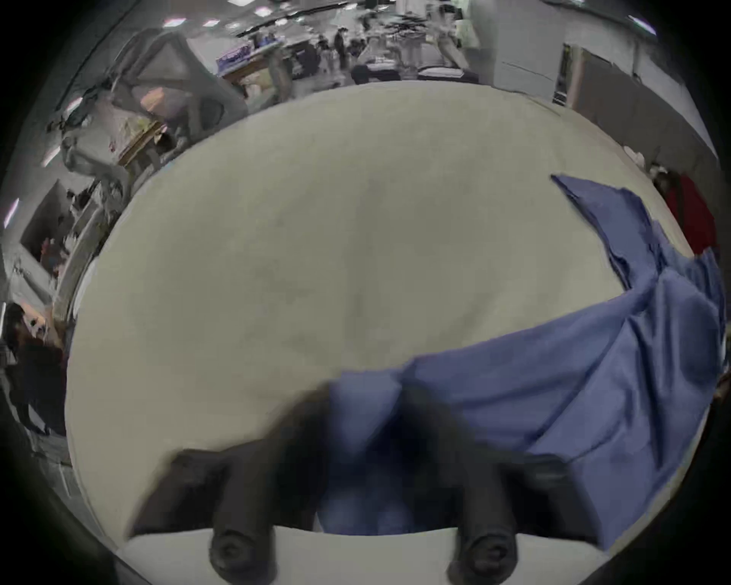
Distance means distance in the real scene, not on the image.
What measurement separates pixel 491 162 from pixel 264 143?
359 millimetres

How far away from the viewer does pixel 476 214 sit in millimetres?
152

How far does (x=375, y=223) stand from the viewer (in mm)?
158

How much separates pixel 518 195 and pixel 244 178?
12.77 inches

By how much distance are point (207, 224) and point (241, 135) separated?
0.362 m

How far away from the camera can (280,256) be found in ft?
0.515

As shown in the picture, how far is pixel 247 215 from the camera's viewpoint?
191mm

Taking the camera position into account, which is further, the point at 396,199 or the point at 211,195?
the point at 211,195

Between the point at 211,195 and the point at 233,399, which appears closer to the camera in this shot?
the point at 233,399

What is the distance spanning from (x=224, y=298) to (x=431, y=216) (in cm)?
17.4

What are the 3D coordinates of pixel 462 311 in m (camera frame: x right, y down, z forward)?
(0.057, 0.011, 0.119)

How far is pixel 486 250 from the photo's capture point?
0.445 feet

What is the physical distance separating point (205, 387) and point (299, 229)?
0.141m

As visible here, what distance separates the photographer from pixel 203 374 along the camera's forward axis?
120mm

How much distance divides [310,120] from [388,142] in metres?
0.213

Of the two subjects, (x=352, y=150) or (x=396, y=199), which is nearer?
(x=396, y=199)

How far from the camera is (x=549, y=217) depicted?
14.4cm

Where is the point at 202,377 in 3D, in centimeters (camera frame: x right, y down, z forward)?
(-11.7, 6.0, 11.9)

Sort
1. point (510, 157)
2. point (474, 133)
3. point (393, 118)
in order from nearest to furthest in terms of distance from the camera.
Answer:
1. point (510, 157)
2. point (474, 133)
3. point (393, 118)

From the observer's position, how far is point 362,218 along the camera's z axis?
0.163 meters

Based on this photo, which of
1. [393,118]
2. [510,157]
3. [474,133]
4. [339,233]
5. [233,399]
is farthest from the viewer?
[393,118]

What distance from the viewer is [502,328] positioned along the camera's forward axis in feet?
0.363

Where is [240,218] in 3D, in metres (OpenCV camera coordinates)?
(-0.129, -0.077, 0.191)
